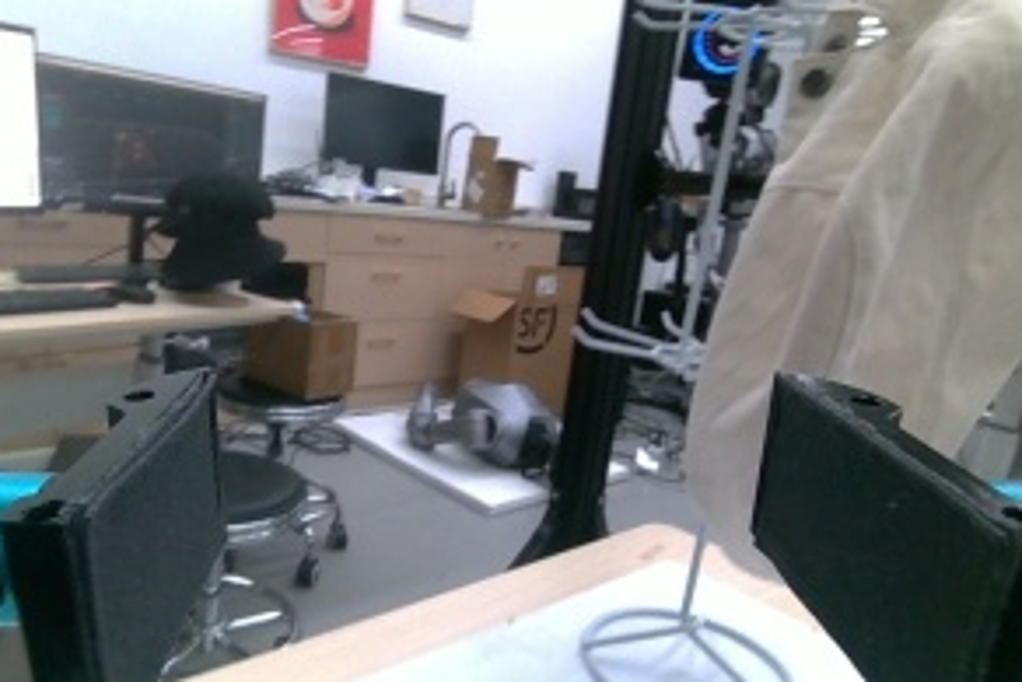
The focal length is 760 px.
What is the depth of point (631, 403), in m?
3.71
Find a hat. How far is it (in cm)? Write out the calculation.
Location: (218, 201)
Endpoints: (208, 173), (226, 280)
Size in the image = √((226 − 208)² + (280 − 173)²) = 109 px
Actual size ≈ 22.4 cm
Distance = focal length × actual size ÷ size in the image = 760 × 22.4 ÷ 109 = 156.2 cm
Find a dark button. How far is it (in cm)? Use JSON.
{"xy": [817, 82], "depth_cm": 33.9}
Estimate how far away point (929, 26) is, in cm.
30.4
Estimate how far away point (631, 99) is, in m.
1.35
